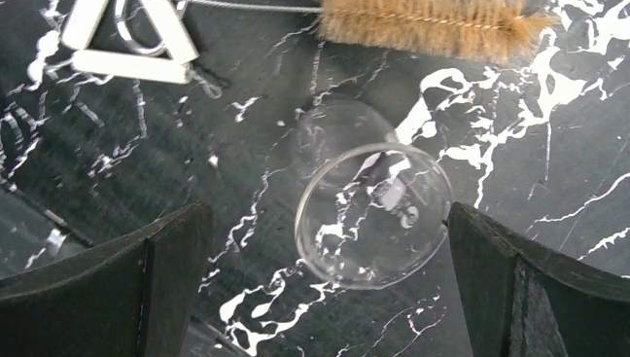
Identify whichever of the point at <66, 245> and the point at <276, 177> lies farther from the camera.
Looking at the point at <66, 245> and the point at <276, 177>, the one further back is the point at <66, 245>.
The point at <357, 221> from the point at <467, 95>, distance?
Measured point to point, the point at <357, 221> and the point at <467, 95> are 3.4 in apart.
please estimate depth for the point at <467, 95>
The camera sees the point at <467, 95> at a depth of 7.6 in.
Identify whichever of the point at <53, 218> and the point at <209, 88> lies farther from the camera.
From the camera's viewpoint, the farther of the point at <53, 218> and the point at <209, 88> is the point at <53, 218>.
